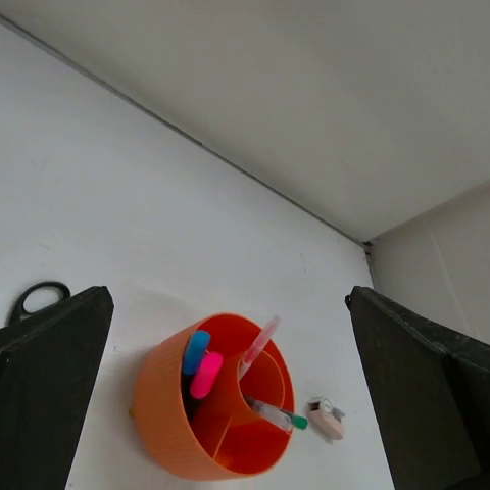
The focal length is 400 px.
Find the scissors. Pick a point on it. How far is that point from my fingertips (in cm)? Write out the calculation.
Where the fingertips would meet: pixel (230, 294), depth ≈ 14.9 cm
Scissors: pixel (16, 311), depth ≈ 34.6 cm
Forward = object depth − fingertip depth = 34.6 − 14.9 = 19.7 cm
Right of the fingertips ≈ -19.4 cm
Down from the fingertips ≈ 3.7 cm
Distance = √(forward² + right² + down²) = √(19.7² + (-19.4)² + 3.7²) = 27.9 cm
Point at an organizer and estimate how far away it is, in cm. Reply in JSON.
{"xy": [239, 441], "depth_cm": 41.3}
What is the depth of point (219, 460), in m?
0.400
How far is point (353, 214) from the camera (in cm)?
88.9
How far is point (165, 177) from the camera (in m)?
0.569
